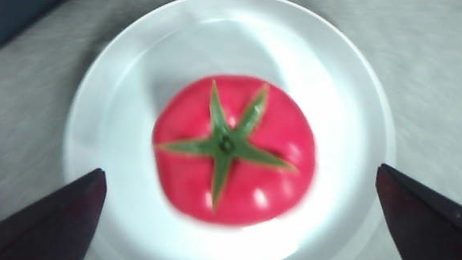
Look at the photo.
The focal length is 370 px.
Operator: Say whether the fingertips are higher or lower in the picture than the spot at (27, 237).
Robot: higher
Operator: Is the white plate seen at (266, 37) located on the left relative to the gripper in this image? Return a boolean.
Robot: false
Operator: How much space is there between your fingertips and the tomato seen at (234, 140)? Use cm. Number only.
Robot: 3.9
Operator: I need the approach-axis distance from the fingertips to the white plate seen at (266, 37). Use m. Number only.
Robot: 0.110
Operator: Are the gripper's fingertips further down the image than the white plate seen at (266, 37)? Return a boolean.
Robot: true
